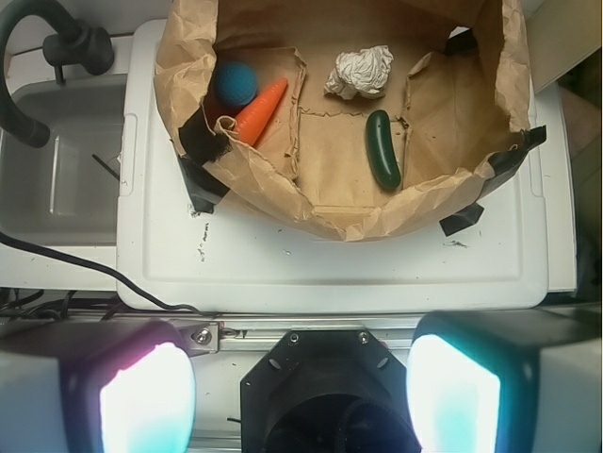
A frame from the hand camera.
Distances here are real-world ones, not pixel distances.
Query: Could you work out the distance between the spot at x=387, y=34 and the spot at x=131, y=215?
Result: 30.3cm
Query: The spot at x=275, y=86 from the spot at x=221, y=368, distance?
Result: 26.4cm
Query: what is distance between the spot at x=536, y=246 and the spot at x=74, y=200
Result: 48.0cm
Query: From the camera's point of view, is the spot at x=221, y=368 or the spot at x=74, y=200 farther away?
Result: the spot at x=74, y=200
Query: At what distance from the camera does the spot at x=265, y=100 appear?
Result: 28.0cm
